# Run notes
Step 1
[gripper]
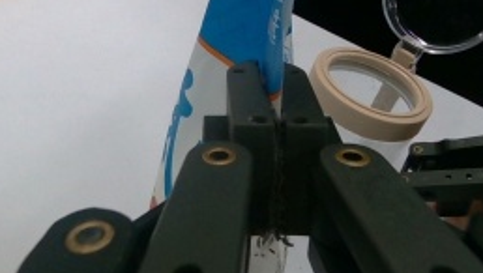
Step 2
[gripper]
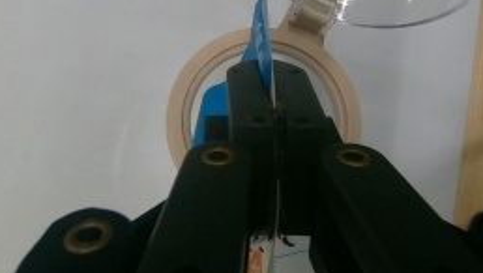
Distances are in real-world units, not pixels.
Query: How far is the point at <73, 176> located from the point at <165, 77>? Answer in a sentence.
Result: Between the point at <73, 176> and the point at <165, 77>, the distance is 8.2 cm.
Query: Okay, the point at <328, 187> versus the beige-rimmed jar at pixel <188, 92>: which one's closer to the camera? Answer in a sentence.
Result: Comparing the point at <328, 187> with the beige-rimmed jar at pixel <188, 92>, the nearer to the camera is the point at <328, 187>.
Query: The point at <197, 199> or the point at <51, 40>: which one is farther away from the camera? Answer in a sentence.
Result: Comparing how far the point at <197, 199> and the point at <51, 40> are from the camera, the farther is the point at <51, 40>.
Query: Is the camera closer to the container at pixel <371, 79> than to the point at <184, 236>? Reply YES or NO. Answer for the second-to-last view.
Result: NO
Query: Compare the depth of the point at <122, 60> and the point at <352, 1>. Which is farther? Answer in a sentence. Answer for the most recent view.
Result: Measured from the camera, the farther of the point at <122, 60> and the point at <352, 1> is the point at <122, 60>.
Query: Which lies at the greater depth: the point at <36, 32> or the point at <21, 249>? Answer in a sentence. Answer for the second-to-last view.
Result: Comparing the point at <21, 249> and the point at <36, 32>, the more distant object is the point at <36, 32>.
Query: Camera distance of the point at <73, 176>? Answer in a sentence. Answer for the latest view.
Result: The point at <73, 176> has a depth from the camera of 24.6 cm.
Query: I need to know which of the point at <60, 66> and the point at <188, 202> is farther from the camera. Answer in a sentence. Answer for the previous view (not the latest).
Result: Of the point at <60, 66> and the point at <188, 202>, the camera is farther from the point at <60, 66>.
